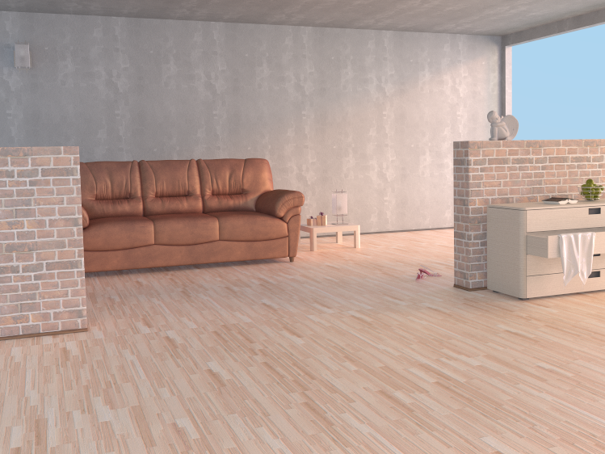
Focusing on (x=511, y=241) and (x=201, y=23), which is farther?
(x=201, y=23)

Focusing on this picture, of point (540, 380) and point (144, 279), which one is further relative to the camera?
point (144, 279)

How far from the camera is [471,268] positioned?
5017 mm

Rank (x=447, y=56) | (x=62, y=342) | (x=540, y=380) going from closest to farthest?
(x=540, y=380) < (x=62, y=342) < (x=447, y=56)

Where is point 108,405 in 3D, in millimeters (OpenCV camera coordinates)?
(-771, 712, 2904)

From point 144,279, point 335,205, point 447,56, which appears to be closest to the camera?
point 144,279

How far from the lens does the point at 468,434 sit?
2.50m

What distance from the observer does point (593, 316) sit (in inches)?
165

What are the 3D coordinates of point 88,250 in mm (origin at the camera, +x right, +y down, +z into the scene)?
(-1760, 188, 5970)

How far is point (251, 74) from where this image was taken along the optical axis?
8095mm

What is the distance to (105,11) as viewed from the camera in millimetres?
7274

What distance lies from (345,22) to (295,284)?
380 cm

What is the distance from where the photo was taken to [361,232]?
873 centimetres

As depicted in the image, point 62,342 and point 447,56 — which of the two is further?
point 447,56

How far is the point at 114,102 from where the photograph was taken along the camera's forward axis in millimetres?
7615

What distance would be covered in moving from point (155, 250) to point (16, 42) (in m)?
2.71

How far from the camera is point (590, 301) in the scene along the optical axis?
458cm

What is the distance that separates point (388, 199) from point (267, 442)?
6533mm

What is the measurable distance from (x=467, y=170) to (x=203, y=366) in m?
2.48

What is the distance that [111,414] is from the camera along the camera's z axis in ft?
9.22

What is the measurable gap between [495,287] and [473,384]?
6.54 ft

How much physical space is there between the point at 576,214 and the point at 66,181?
3.23 m

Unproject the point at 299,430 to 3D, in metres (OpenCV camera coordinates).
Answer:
(-0.01, 0.73, 2.58)
